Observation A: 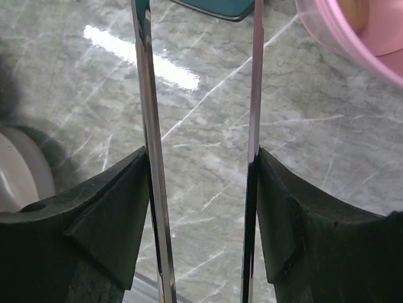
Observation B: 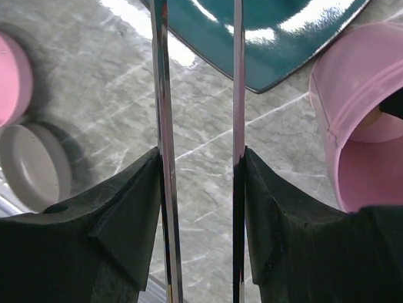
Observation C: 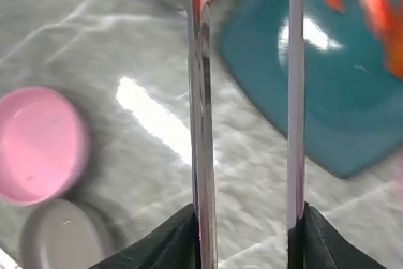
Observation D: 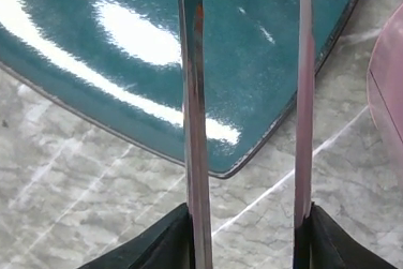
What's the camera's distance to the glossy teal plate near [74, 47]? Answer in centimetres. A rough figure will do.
Around 22 centimetres
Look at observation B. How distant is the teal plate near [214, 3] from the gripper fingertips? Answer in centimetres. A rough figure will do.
Around 15 centimetres
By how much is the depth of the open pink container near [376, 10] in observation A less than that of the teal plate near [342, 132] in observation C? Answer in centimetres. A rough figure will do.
14 centimetres
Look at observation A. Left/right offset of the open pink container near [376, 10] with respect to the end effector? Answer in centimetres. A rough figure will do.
Right 12 centimetres
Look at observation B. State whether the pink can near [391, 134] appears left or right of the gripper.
Right
